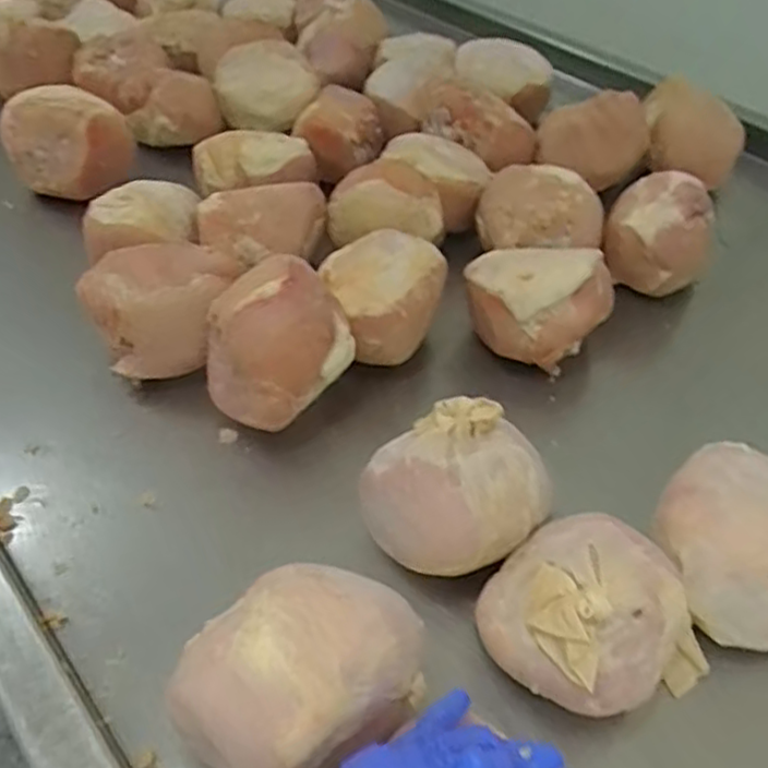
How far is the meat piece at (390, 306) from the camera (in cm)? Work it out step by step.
Opposite edges: (382, 229), (382, 366)
Actual size ~ 12.7 cm
Size in the image = 366 - 229 = 137 px
Focal length ~ 750 px
Distance from the camera = focal length * actual size / size in the image = 750 * 12.7 / 137 = 69.5 cm
